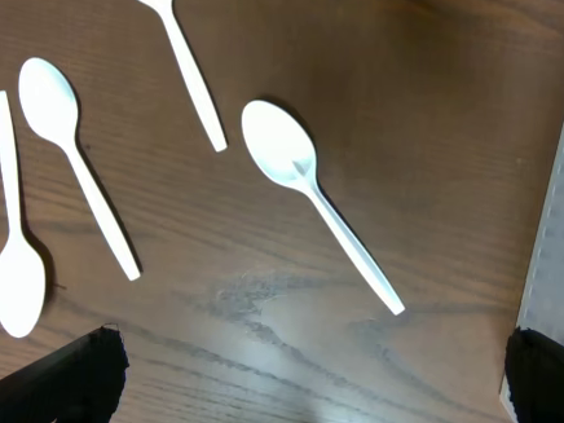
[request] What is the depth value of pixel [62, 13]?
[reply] The camera is 295 mm from pixel [62, 13].
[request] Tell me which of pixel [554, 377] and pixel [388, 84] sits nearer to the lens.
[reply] Pixel [554, 377] is nearer the lens.
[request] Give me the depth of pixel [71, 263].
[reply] Maybe 301 mm.
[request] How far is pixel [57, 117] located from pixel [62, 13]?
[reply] Straight line: 71 mm.
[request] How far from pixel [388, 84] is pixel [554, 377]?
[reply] Approximately 229 mm.
